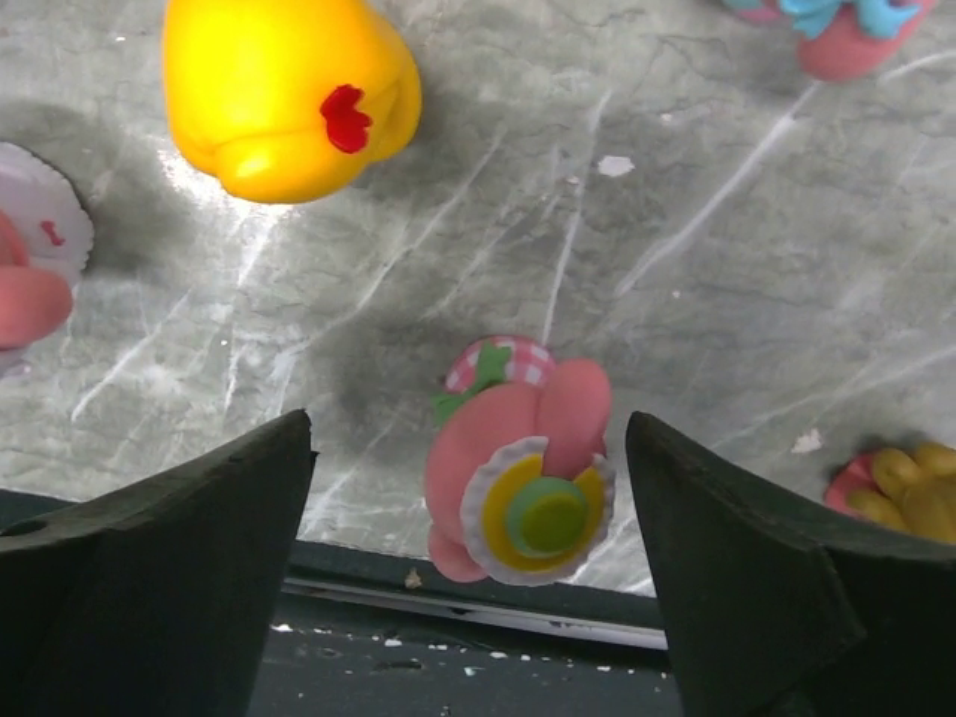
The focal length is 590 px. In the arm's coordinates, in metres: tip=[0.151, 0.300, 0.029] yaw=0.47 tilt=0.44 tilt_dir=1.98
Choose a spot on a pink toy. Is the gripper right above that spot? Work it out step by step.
Pink toy: at (519, 478)
Where the gripper would land: (468, 427)
Offset right in the picture ≈ 0.009 m
Offset up in the picture ≈ 0.010 m, ignoring height (the point only appears below the landing spot because of the viewpoint)
Picture right, in the arm's axes = (cos(yaw), sin(yaw)) = (cos(0.47), sin(0.47)) = (0.892, 0.453)
Picture up, in the arm's axes = (-sin(yaw), cos(yaw)) = (-0.453, 0.892)
Move = offset right * picture right + offset up * picture up = 0.009 * (0.892, 0.453) + 0.010 * (-0.453, 0.892) = (0.003, 0.013) m
Target = tip + move = (0.151, 0.300) + (0.003, 0.013) = (0.154, 0.313) m
Length of the move = sqrt(0.003^2 + 0.013^2) = 0.013 m
Lined up (within 0.02 m)? 0.013 < 0.02, so yes
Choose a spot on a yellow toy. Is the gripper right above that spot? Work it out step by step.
Yellow toy: at (287, 93)
Where the gripper would land: (468, 427)
Offset right in the picture ≈ -0.024 m
Offset up in the picture ≈ 0.078 m
Picture right, in the arm's axes = (cos(yaw), sin(yaw)) = (cos(0.47), sin(0.47)) = (0.892, 0.453)
Picture up, in the arm's axes = (-sin(yaw), cos(yaw)) = (-0.453, 0.892)
Move = offset right * picture right + offset up * picture up = -0.024 * (0.892, 0.453) + 0.078 * (-0.453, 0.892) = (-0.057, 0.059) m
Target = tip + move = (0.151, 0.300) + (-0.057, 0.059) = (0.094, 0.359) m
Length of the move = sqrt((-0.057)^2 + 0.059^2) = 0.082 m
Lined up (within 0.02 m)? 0.082 >= 0.02, so no
